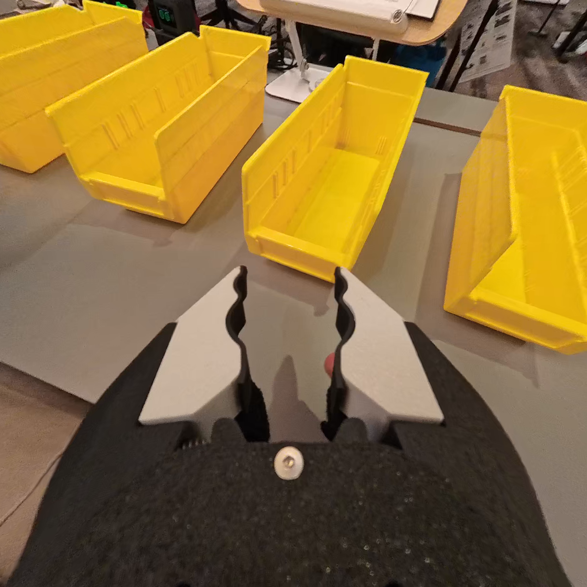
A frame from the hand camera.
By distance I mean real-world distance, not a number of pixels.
**Question:** Any idea how far pixel [552, 347] is from pixel [20, 182]? Tell me briefly.
**Answer:** About 59.1 centimeters, straight-line.

**Question:** Any idea how far pixel [148, 14] is from pixel [27, 62]? Tell me briefly.
**Answer:** About 268.1 centimeters, straight-line.

**Question:** Any idea how far pixel [268, 127] is from pixel [560, 325]? Tell me briefly.
**Answer:** About 45.0 centimeters, straight-line.

